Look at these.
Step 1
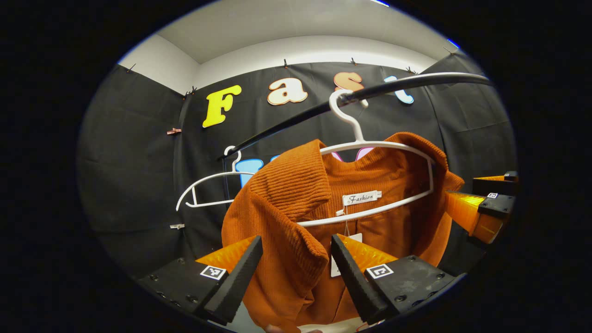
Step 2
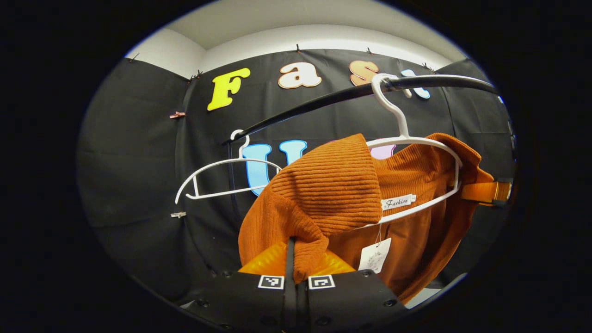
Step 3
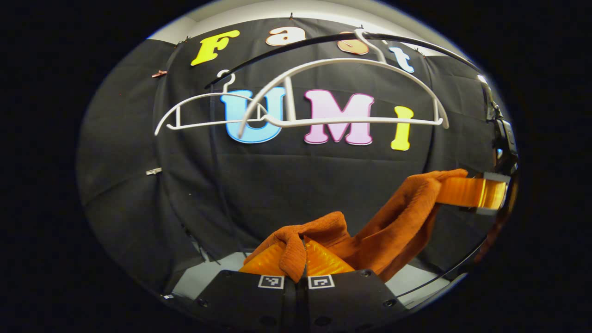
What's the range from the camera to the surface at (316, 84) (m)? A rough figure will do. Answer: Somewhere near 0.60 meters.
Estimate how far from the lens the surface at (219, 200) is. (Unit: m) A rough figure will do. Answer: That's 0.79 meters.
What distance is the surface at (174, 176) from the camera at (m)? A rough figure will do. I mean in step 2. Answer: It's roughly 0.71 meters from the lens.
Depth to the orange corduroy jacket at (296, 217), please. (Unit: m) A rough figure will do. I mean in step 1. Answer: The orange corduroy jacket at (296, 217) sits about 0.14 meters away.
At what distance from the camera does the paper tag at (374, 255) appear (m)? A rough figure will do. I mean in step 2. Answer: About 0.15 meters from the camera.
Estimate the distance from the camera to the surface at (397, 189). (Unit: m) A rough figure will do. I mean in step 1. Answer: About 0.19 meters.
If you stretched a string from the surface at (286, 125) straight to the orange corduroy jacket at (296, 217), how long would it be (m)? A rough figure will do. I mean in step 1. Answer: Somewhere around 0.20 meters.
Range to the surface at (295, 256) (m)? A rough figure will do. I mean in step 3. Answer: About 0.09 meters.
